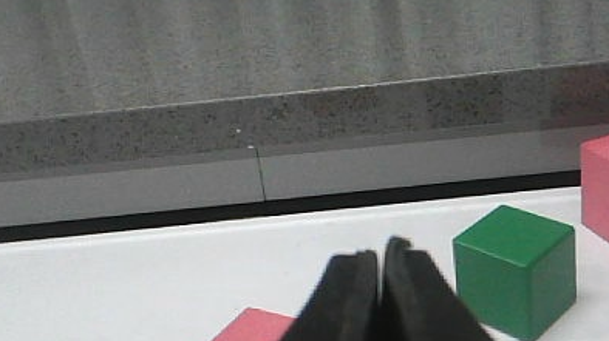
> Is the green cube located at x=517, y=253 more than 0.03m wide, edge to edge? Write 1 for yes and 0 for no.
1
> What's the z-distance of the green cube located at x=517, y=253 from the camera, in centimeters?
39.8
